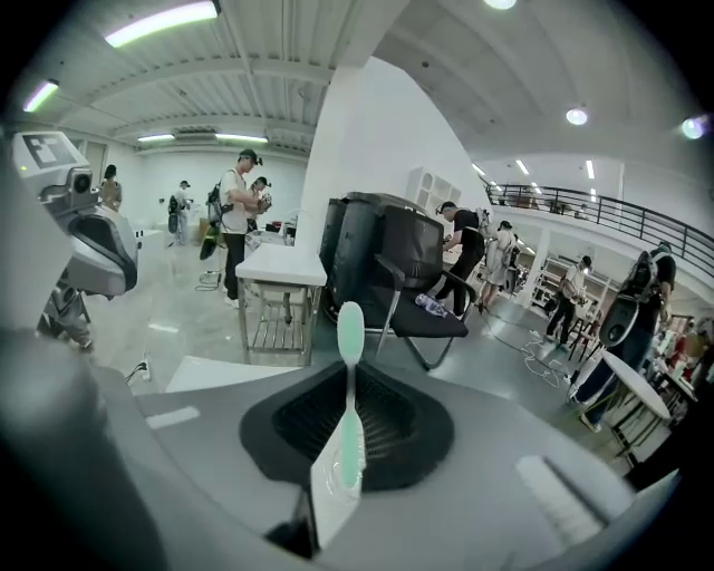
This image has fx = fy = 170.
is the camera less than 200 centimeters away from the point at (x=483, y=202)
No.
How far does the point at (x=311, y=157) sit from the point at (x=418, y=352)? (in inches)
It's about 72.7 inches.
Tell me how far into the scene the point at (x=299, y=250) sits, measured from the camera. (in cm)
The point at (x=299, y=250) sits about 135.1 centimeters away.
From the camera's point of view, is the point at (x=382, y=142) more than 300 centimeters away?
No.
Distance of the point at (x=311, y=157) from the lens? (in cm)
127.2 centimeters or so.
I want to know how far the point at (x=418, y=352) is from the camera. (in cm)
About 118.2 centimeters.
